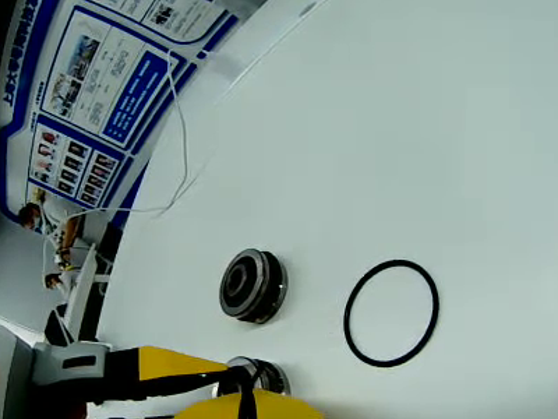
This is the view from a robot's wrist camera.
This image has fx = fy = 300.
Can you tell me whether the surface at (399, 268) or the surface at (36, 90) is closer to the camera? Answer: The surface at (399, 268).
The surface at (116, 148) vs the small metal wheel @ (260, 373): is the first one farther from the camera? Answer: Yep.
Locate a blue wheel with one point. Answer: This image doesn't seem to have a blue wheel in it.
Checking: how far is the surface at (204, 38) from my camera right now in cm? A rough figure will do. Answer: 191 centimetres.
